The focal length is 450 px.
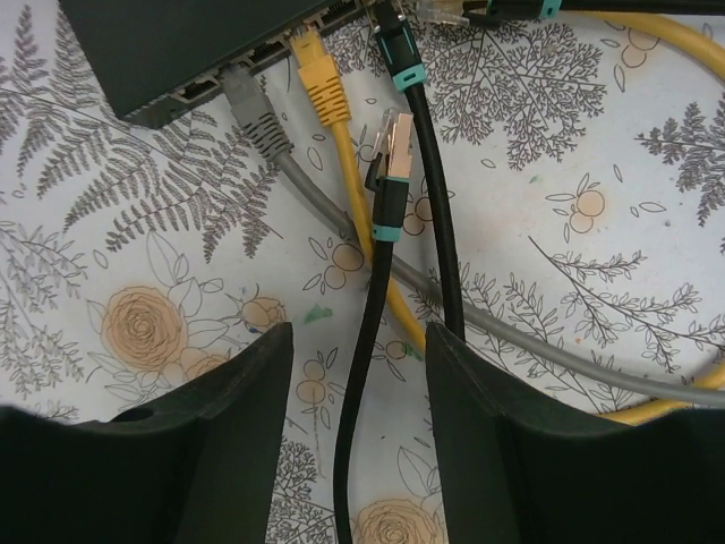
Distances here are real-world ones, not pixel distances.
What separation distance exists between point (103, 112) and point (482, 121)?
6.04 inches

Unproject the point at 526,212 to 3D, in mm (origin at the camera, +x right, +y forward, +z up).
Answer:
(62, 169, 24)

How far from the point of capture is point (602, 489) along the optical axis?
0.04 metres

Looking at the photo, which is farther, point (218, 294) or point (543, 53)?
point (218, 294)

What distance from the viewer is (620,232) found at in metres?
0.17

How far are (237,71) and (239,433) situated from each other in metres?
0.13

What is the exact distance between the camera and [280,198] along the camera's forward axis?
7.07 inches

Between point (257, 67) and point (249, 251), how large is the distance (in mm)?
72

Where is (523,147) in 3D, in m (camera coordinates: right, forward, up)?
(0.060, 0.165, 0.048)

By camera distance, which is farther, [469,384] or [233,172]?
[233,172]

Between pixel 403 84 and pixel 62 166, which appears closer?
pixel 403 84

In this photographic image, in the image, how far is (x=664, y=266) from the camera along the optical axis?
166 millimetres

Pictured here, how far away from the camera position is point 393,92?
0.549 ft

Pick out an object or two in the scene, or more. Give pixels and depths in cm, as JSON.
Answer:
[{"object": "seated yellow plug", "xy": [318, 74], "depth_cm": 15.3}, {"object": "seated grey plug", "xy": [252, 108], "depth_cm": 16.0}, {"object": "loose metal-tipped plug", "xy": [387, 141], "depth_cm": 15.0}]

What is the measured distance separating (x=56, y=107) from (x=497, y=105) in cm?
18.0

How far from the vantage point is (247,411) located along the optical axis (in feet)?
0.29

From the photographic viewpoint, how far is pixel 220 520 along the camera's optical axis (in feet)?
0.25

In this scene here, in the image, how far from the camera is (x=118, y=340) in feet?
0.66
